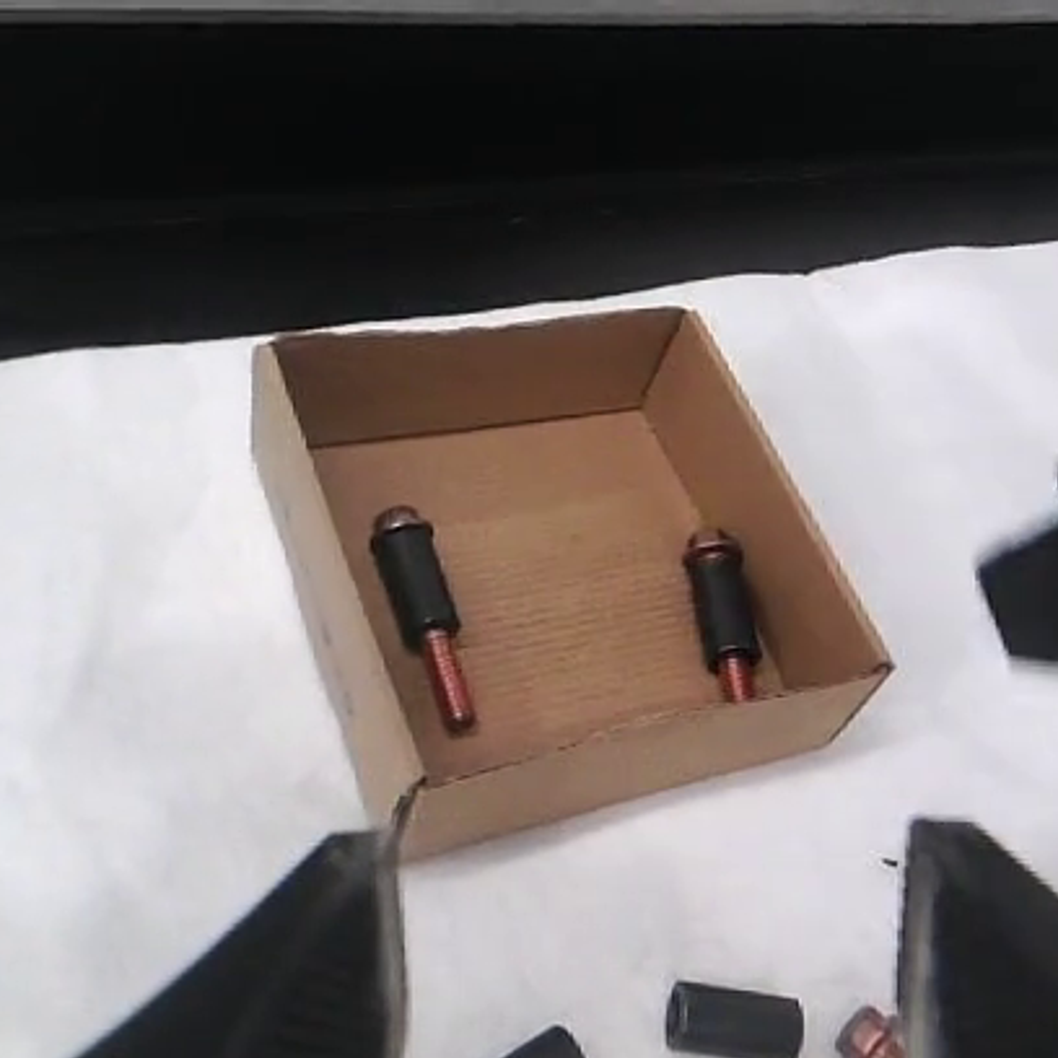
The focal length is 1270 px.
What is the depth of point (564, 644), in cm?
41.2
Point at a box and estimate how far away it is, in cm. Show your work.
Position in the image: (639, 768)
Edges: (304, 613), (788, 477)
Apparent size = √((788 - 304)² + (613 - 477)²) = 503 px
Real size ≈ 15.8 cm
Depth = focal length × real size / apparent size = 1270 × 15.8 / 503 = 39.9 cm
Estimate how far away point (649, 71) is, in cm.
55.0
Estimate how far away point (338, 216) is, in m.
0.51
